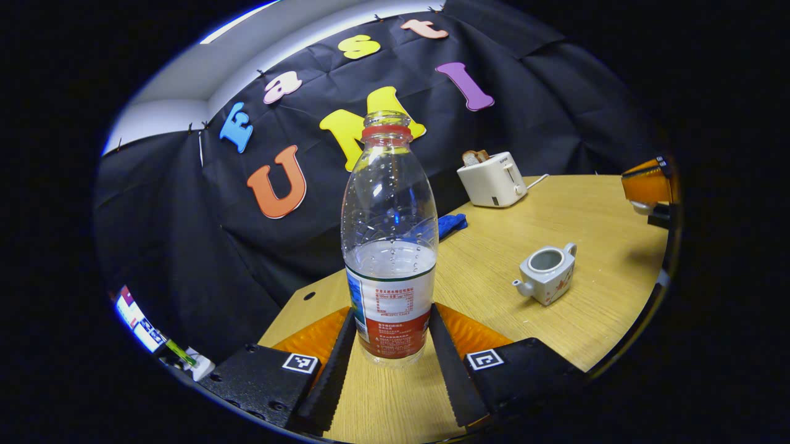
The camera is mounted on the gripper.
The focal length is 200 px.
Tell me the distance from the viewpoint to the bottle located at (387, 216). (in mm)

About 94 mm

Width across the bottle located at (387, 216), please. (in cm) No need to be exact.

About 5 cm

